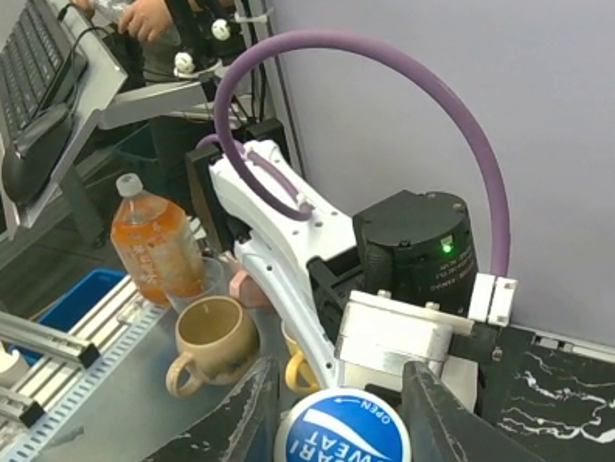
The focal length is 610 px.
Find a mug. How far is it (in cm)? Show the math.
Pixel: (216, 336)
Opposite edges: (212, 296), (212, 383)
Size in the image = 383 - 296 = 87 px
True size ~ 10.9 cm
Depth = focal length * true size / size in the image = 610 * 10.9 / 87 = 76.4 cm
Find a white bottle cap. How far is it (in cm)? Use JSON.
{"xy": [340, 447], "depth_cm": 12.2}
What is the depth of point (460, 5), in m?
0.603
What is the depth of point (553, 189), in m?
0.686
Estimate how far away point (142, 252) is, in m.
0.835
